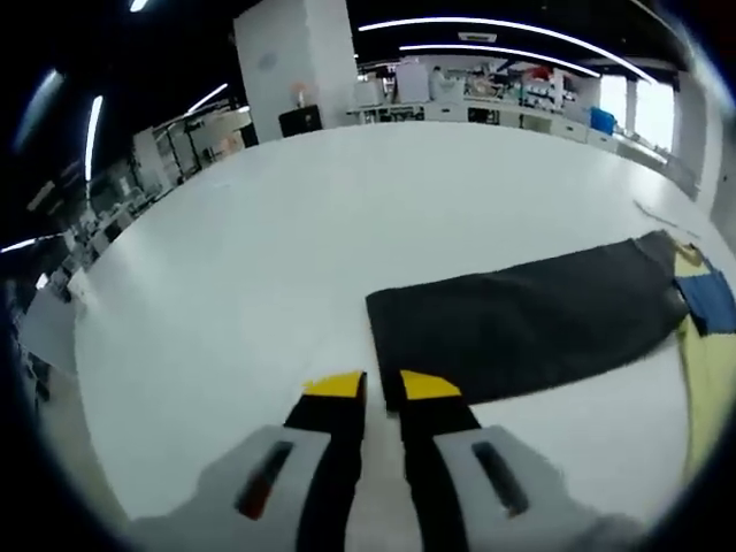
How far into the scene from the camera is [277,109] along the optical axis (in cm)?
203.8

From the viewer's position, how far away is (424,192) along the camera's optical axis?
30.6 centimetres

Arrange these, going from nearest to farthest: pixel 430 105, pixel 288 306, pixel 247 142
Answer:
pixel 288 306
pixel 430 105
pixel 247 142

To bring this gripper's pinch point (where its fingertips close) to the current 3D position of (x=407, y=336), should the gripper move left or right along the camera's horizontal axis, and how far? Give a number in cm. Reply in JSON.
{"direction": "right", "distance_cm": 2.0}

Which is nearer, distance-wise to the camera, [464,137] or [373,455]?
[373,455]

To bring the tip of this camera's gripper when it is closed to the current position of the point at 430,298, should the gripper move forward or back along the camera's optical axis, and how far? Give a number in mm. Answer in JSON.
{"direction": "forward", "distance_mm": 42}

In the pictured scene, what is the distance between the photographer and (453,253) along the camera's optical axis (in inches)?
8.13

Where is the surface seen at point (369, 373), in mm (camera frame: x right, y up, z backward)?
(-5, -61, -135)

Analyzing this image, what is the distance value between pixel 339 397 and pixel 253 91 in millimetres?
3100

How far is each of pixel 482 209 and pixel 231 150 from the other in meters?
5.619

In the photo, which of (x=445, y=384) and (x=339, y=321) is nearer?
(x=445, y=384)

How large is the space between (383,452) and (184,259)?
36.4 centimetres

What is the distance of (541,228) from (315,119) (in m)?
2.377

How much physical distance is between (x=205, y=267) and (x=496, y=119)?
5.273m

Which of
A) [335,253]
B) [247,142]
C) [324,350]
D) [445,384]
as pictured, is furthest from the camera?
[247,142]

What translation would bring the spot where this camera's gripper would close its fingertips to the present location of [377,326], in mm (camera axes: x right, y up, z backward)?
(2, 14, -32)

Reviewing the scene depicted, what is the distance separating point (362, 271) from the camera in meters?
0.203

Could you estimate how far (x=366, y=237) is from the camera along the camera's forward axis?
0.242 meters

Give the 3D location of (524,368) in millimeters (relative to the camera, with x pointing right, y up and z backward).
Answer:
(87, -58, -116)

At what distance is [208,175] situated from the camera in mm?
812

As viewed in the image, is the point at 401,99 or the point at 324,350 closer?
the point at 324,350

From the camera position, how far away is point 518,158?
1.332 feet

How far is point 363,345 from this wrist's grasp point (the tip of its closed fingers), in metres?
0.027

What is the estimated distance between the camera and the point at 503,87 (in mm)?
3980

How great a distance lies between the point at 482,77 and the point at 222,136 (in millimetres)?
6214

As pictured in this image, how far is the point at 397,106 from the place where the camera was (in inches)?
73.90

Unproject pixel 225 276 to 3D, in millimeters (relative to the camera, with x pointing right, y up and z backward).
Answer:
(-168, -6, -228)
